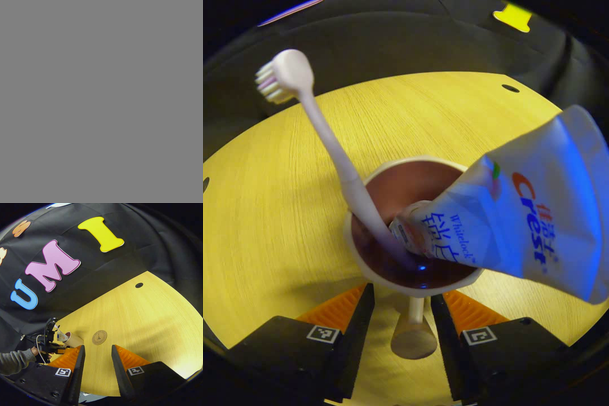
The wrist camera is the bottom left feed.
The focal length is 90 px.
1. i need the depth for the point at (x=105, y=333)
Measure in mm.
407
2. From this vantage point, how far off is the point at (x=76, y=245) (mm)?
428
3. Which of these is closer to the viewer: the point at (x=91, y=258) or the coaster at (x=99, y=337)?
coaster at (x=99, y=337)
